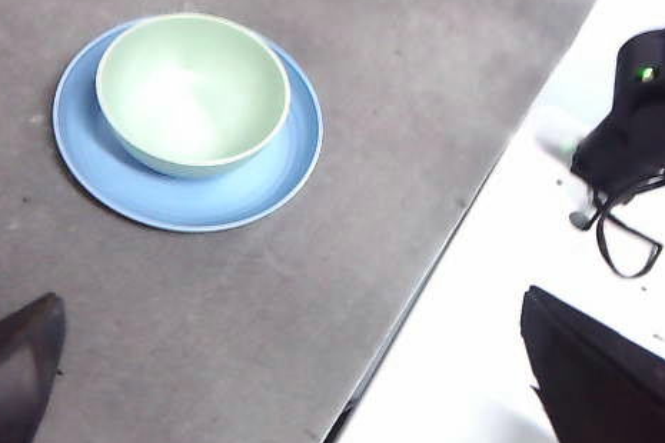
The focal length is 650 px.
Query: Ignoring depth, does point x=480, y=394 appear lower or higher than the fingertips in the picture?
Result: lower
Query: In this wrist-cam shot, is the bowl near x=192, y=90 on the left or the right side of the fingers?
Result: left
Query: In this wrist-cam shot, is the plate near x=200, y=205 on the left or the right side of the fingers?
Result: left
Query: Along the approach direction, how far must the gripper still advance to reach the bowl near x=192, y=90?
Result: 15.8 in
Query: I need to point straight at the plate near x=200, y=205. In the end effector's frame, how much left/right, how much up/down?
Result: left 2.7 in, down 5.1 in
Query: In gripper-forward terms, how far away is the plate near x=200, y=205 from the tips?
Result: 12.7 in
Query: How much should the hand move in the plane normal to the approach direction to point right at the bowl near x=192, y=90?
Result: left 3.3 in, down 2.6 in
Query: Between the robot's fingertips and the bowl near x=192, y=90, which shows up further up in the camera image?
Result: the bowl near x=192, y=90
